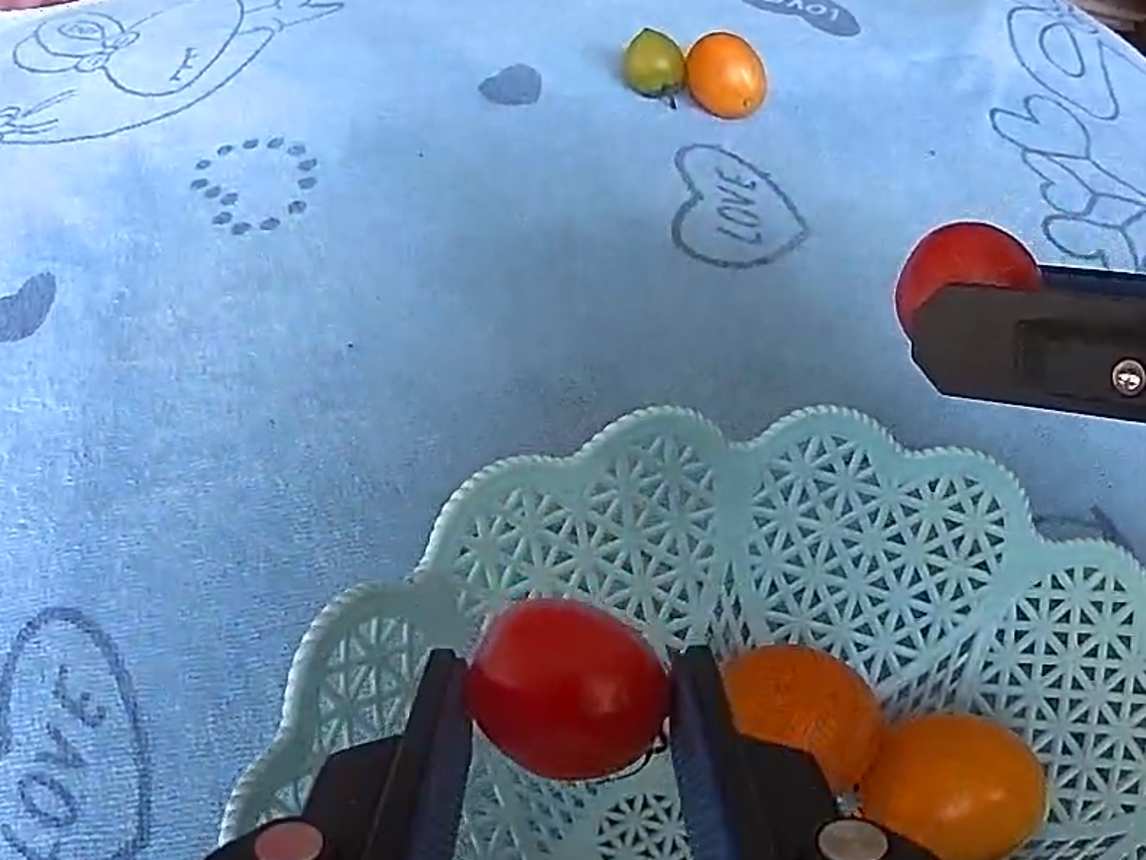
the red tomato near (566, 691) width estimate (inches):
1.1
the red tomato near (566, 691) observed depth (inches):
4.4
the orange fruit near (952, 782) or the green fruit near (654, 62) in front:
orange fruit
